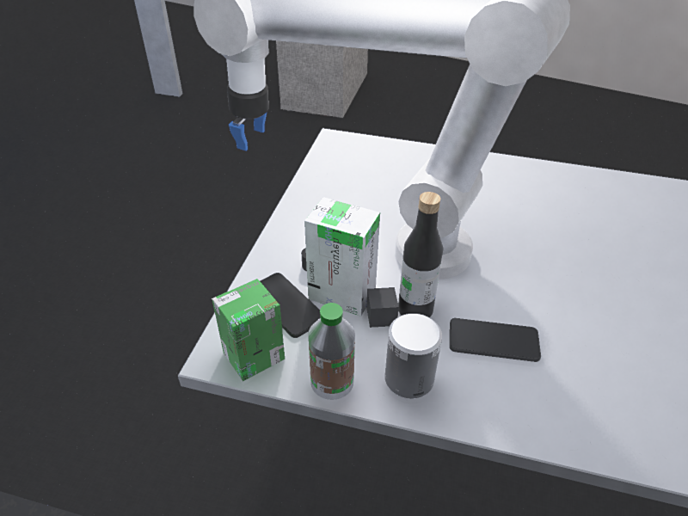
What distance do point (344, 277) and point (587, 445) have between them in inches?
16.66

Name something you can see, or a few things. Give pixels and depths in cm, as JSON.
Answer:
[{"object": "bottle", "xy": [421, 260], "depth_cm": 87.1}, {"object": "box", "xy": [249, 328], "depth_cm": 81.2}, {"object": "can", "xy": [412, 355], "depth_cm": 78.0}, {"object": "phone", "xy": [494, 340], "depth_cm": 92.4}]

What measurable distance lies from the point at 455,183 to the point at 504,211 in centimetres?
30.4

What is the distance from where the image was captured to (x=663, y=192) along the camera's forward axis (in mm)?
1240

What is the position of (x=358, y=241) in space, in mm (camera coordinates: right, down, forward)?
(21, -25, 864)

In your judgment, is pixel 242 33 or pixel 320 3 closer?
pixel 320 3

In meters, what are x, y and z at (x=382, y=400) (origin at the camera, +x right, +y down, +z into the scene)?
(0.056, 0.208, 0.849)

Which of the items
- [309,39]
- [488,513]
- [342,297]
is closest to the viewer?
[309,39]

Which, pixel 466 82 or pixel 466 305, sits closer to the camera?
pixel 466 82

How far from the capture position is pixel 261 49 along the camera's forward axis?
3.224ft

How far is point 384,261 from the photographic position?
107.3 cm

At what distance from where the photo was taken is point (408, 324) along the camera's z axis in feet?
2.666

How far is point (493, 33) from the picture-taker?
0.732 meters

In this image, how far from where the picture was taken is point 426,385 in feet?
2.738

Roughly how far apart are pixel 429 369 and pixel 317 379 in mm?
159

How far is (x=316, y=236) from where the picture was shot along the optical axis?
2.930 feet

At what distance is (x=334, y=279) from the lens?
36.98 inches

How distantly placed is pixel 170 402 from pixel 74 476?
0.331 meters
